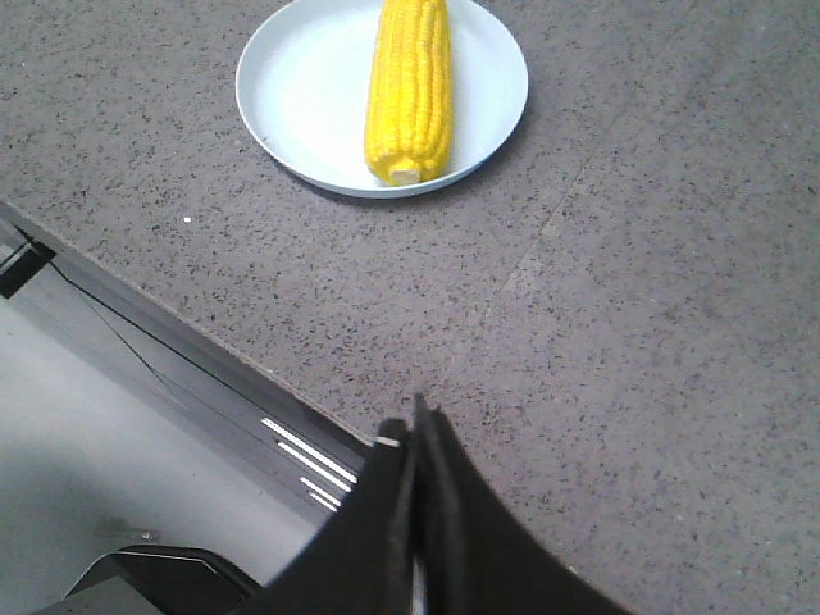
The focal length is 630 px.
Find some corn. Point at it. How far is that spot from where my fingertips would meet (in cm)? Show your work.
Where the fingertips would meet: pixel (422, 465), depth ≈ 11.7 cm
Corn: pixel (408, 128), depth ≈ 34.7 cm
Forward = object depth − fingertip depth = 34.7 − 11.7 = 23.0 cm
Right of the fingertips ≈ -0.2 cm
Down from the fingertips ≈ -12.2 cm
Straight-line distance = √(forward² + right² + down²) = √(23.0² + (-0.2)² + (-12.2)²) = 26.0 cm
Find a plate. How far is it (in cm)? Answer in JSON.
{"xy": [303, 73], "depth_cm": 42.5}
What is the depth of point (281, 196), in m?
0.38
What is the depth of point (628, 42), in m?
0.45
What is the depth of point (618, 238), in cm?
36.8
